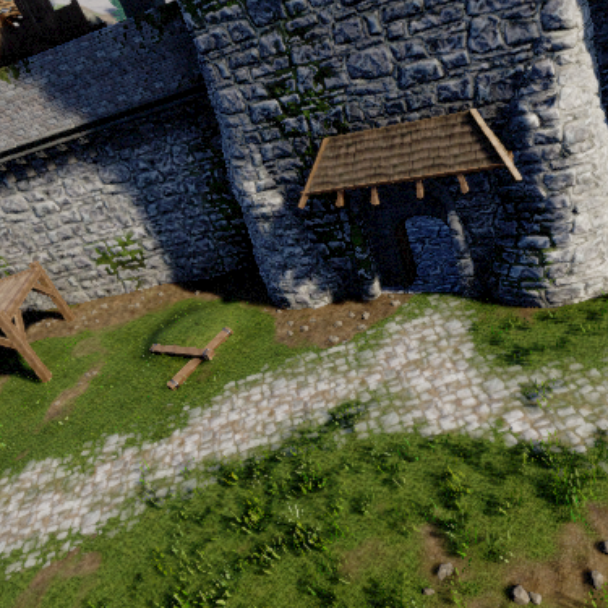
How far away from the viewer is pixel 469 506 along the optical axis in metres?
10.9

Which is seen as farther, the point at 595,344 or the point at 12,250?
the point at 12,250

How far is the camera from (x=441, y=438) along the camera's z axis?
12495 millimetres

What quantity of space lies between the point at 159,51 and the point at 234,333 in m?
9.91

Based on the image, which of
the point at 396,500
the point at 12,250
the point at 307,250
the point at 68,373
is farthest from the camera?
the point at 12,250

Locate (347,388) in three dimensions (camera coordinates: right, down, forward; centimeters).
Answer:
(124, 239, 1488)

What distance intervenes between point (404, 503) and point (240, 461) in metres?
4.28

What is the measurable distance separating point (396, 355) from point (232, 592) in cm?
751

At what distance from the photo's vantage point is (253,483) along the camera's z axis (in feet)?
43.2

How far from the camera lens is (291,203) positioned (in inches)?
674

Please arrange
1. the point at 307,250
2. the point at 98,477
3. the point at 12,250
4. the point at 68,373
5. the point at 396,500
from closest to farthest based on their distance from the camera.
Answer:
1. the point at 396,500
2. the point at 98,477
3. the point at 307,250
4. the point at 68,373
5. the point at 12,250

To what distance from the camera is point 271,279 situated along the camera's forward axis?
19049 millimetres

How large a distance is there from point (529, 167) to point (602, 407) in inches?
239

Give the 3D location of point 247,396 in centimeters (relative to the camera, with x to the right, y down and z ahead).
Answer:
(-175, 281, 1597)

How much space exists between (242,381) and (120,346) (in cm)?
689

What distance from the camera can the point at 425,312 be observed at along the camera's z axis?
16.6 metres

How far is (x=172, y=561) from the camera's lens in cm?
1210

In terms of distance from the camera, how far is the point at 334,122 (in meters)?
14.8

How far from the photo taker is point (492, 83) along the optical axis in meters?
12.7

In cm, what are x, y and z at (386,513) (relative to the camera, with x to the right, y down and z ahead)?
(178, 451, 1139)

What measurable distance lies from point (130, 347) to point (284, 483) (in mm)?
10356

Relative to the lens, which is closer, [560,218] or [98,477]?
[560,218]

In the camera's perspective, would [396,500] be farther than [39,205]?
No
